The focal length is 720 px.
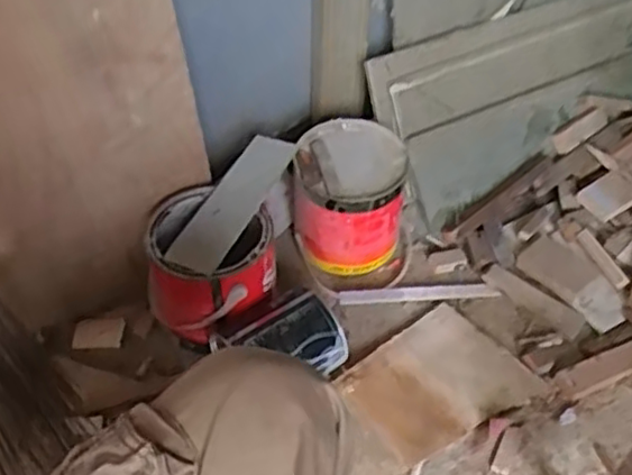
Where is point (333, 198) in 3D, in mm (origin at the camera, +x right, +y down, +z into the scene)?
(23, -49, 907)

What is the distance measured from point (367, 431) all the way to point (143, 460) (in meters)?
0.493

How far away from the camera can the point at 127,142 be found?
0.862 metres

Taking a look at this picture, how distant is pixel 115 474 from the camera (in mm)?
375

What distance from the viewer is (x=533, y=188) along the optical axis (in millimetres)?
1084

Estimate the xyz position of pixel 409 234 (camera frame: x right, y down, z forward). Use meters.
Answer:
(0.135, -0.005, 1.050)

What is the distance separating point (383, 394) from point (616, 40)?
721 mm

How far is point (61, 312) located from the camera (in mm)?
953

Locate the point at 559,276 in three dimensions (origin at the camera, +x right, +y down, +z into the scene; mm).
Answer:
(334, 54, 991)

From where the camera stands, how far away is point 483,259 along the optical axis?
1.002m

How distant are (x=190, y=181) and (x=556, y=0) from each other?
645mm

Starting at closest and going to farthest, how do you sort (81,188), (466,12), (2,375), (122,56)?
(2,375)
(122,56)
(81,188)
(466,12)

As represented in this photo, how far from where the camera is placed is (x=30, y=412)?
72.6 cm

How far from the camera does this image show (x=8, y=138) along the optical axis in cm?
82.1

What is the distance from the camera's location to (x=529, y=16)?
110.5 cm

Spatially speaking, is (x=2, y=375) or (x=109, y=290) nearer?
(x=2, y=375)

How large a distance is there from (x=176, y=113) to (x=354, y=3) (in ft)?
0.918

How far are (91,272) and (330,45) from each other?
17.28 inches

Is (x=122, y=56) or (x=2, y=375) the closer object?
(x=2, y=375)

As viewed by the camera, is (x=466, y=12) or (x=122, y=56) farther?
(x=466, y=12)

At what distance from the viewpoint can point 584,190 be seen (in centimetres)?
108.0

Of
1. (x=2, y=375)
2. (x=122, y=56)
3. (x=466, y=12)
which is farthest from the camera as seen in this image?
(x=466, y=12)

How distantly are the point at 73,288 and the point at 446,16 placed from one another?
0.642 meters
